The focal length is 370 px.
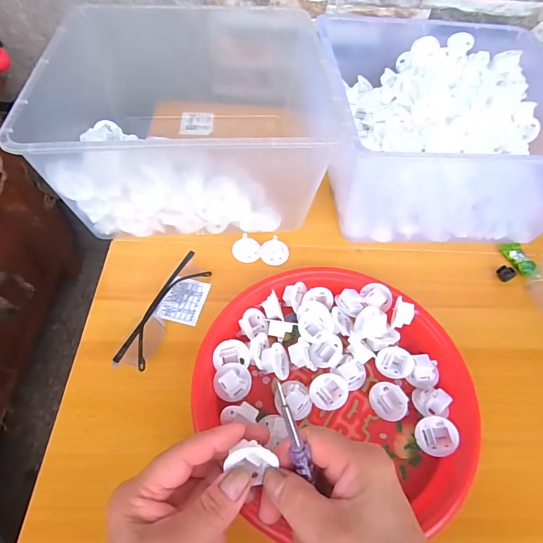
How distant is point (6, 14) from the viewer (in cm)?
56.3

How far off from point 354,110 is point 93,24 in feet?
1.158

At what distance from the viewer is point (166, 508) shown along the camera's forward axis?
214 mm

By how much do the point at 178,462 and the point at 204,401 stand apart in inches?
3.59

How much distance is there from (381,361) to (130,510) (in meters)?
0.236

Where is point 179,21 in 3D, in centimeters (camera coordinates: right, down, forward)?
(-13.7, -37.2, 55.5)

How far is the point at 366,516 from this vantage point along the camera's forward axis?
193 mm

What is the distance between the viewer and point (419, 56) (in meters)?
0.495

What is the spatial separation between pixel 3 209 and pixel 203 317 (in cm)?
55.2

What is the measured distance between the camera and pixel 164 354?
356 mm

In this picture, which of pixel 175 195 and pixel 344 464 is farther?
pixel 175 195

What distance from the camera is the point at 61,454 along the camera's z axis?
30.1cm

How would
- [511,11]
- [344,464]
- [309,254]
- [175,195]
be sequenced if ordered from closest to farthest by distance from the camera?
[344,464] → [175,195] → [309,254] → [511,11]

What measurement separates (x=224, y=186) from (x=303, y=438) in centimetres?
26.2

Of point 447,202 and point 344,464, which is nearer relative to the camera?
point 344,464

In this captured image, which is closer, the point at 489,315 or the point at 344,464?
the point at 344,464

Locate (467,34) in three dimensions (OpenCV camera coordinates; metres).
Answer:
(0.258, -0.313, 0.492)

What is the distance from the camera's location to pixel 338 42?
0.553m

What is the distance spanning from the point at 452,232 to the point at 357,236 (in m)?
0.113

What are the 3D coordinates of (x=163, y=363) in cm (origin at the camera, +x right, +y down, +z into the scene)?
(-10.2, 8.7, 35.2)

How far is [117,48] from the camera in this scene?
1.681ft

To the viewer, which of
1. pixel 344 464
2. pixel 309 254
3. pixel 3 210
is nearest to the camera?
pixel 344 464

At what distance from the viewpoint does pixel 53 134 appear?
395mm
